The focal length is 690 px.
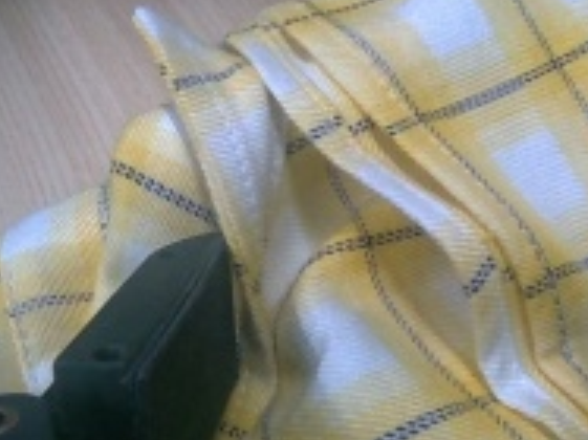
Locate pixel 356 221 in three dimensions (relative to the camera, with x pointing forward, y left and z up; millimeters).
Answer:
(120, -11, 0)

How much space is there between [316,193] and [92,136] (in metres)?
0.06

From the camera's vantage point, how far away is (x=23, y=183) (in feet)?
0.50

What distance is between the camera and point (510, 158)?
12.1 cm

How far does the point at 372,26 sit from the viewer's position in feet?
0.43

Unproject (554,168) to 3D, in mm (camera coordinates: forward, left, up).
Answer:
(119, -47, 9)

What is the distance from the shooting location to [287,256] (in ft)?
0.37

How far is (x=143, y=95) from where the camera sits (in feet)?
0.52

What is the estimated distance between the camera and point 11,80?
0.556ft

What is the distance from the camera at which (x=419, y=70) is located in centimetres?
12.7

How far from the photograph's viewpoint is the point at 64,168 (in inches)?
5.97

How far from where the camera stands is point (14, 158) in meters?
0.16

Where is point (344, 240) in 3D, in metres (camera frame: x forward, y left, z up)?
(0.119, -0.009, -0.004)
